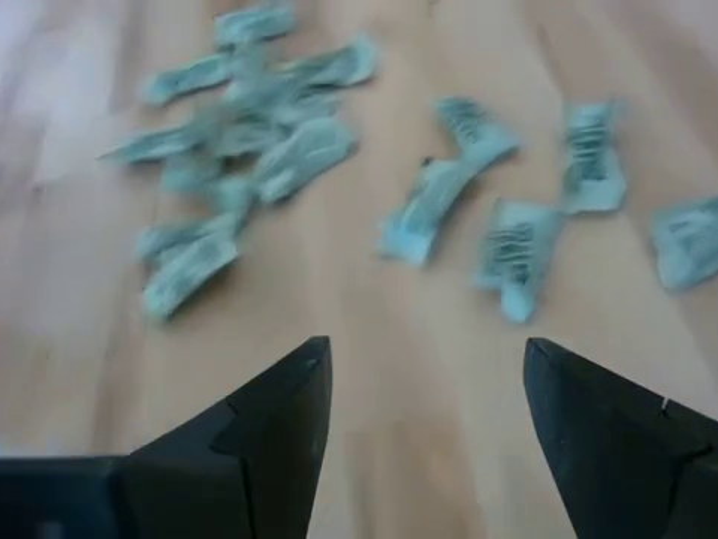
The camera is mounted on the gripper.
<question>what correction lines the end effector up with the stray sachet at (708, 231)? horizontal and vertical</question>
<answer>11.4cm to the right / 0.8cm up</answer>
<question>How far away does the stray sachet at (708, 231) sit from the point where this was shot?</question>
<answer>18.5cm</answer>
